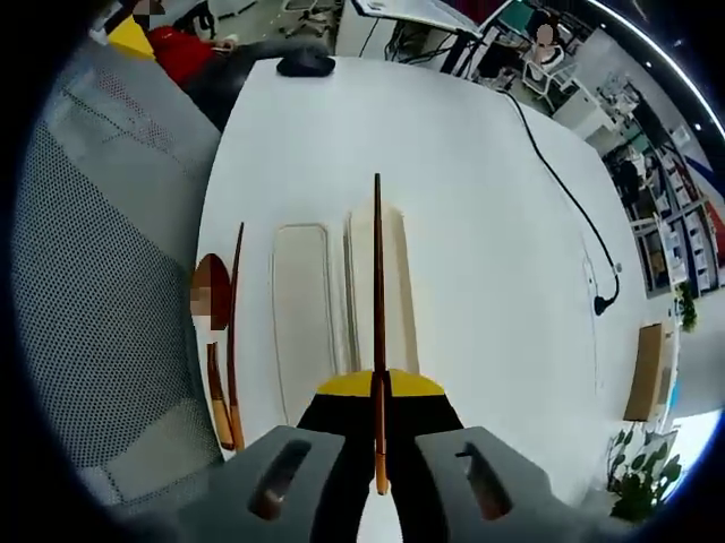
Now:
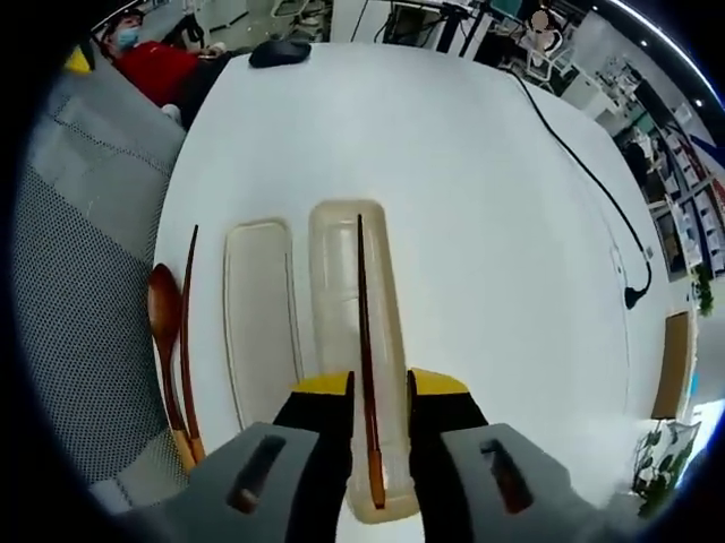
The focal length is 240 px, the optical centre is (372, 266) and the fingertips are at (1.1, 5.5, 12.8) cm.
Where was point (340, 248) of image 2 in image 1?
[370, 252]
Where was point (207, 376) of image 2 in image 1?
[251, 355]
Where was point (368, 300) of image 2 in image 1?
[385, 305]
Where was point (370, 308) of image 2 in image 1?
[387, 312]
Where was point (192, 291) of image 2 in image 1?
[239, 282]
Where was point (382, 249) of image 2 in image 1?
[401, 255]
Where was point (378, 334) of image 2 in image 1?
[397, 336]
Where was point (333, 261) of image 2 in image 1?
[364, 264]
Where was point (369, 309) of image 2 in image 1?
[386, 314]
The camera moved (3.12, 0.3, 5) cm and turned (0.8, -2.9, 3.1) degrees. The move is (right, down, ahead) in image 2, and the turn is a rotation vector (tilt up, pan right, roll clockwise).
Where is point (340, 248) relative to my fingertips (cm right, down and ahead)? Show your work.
Same point in image 1: (370, 252)
Lens distortion: small
With the camera's turn undone = (370, 252) rotated by (-0.8, 2.9, -3.1) degrees = (381, 255)
Parallax in x = 381 - 340 = 41 px
Pixels from centre = 381 - 372 = 9 px
Depth = (focal length · move right - pixels from centre · move ahead) / parallax = (240 · 3.12 - 9 · 5) / 41 = (748.8 - 45) / 41 = 703.8 / 41 = 17.2 cm
Right of the camera = (x - centre x) · depth / focal length = (340 - 372) · 17.2 / 240 = -2.3 cm
Down from the camera = (y - centre y) · depth / focal length = (248 - 266) · 17.2 / 240 = -1.3 cm
From the fingertips = (right, down, depth) - fingertips = (-2.3, -1.3, 17.2) - (1.1, 5.5, 12.8) = (-3.4, -6.8, 4.4) cm
Would the fingertips close on that exact spot? no
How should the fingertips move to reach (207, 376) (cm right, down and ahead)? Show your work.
Same point in image 1: (251, 355)
Lens distortion: too large to triangulate
Estimated depth ≈ 13.2 cm
Right of the camera ≈ -12.2 cm
Down from the camera ≈ 8.2 cm
From the fingertips = (right, down, depth) - fingertips = (-12.2, 8.2, 13.2) - (1.1, 5.5, 12.8) = (-13.3, 2.7, 0.4) cm
Would the fingertips close on that exact spot? no
